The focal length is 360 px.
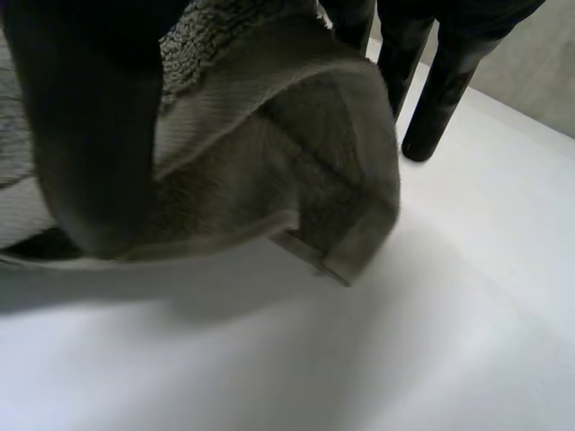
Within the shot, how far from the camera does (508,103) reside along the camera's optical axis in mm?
650

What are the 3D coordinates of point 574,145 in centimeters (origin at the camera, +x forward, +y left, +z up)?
(55.2, -45.7, 10.7)

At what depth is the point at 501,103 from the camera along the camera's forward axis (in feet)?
2.135

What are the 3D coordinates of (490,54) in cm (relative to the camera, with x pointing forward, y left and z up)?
(65.7, -38.7, 29.7)

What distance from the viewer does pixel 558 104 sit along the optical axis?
1.957 ft

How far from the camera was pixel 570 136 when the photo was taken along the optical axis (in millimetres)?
589

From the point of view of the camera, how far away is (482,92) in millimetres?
676

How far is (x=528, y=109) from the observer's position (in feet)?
2.071

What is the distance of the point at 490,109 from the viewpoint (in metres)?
0.602

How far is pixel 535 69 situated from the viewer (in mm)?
612

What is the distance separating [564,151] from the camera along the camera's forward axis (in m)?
0.518

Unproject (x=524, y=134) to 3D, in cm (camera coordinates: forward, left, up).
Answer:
(53.6, -36.7, 12.0)
